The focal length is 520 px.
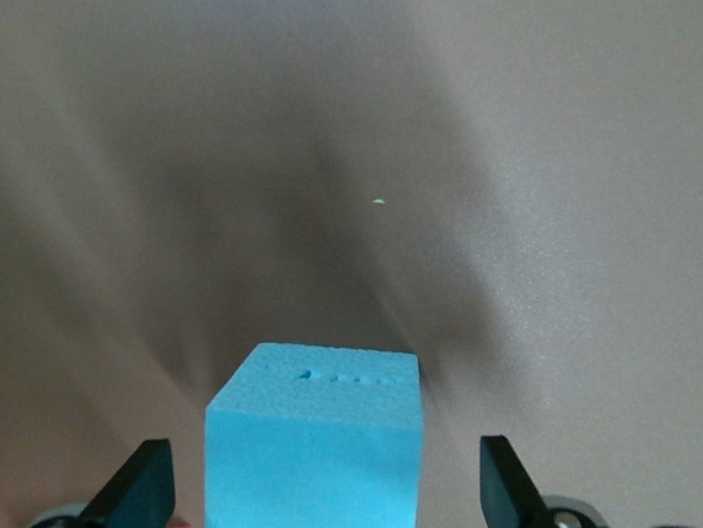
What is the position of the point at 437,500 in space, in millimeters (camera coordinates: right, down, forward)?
(33, 89, 197)

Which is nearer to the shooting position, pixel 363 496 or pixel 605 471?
pixel 363 496

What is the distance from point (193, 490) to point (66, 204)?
0.12m

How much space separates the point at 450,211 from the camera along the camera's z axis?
7.04 inches

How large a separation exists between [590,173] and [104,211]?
0.17 metres

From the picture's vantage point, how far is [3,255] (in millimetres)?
194

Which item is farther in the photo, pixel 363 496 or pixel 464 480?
pixel 464 480

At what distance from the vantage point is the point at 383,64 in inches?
6.80

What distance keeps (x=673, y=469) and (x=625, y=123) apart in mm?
126

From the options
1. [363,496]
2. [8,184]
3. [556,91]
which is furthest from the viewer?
[8,184]

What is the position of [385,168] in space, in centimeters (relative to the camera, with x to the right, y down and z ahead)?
(1.2, -3.3, 17.8)

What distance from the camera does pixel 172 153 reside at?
0.601 ft

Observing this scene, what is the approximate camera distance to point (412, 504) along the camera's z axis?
0.426 feet

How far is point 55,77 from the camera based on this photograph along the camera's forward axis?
0.597ft

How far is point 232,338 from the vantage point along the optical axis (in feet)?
0.63

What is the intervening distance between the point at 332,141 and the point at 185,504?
150 mm

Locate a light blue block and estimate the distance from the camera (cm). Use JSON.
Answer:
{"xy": [311, 461], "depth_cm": 13.1}

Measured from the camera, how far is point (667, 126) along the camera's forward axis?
0.17m
